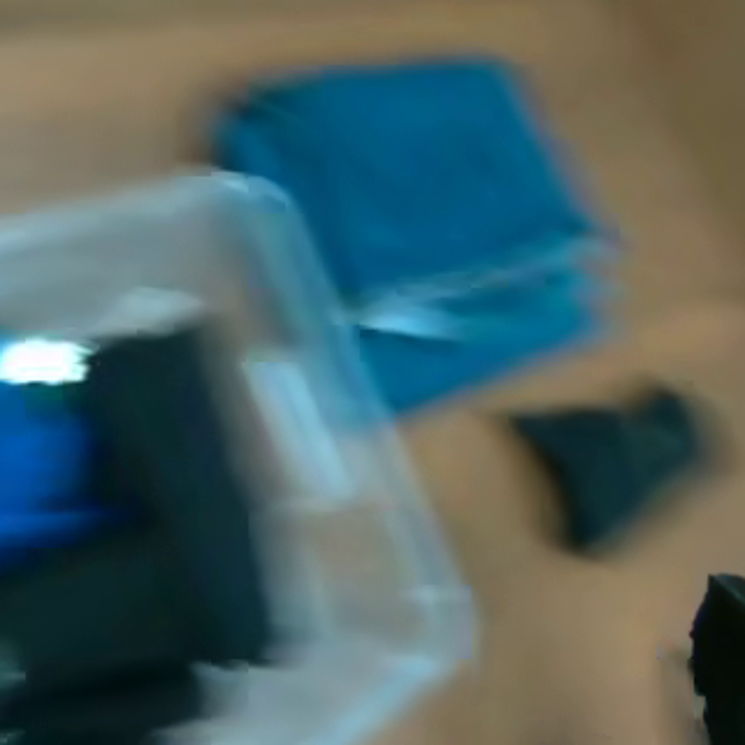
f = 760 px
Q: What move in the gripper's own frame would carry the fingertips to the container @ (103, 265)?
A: left by 125 mm, down by 77 mm and forward by 324 mm
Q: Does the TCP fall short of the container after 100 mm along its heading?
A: yes
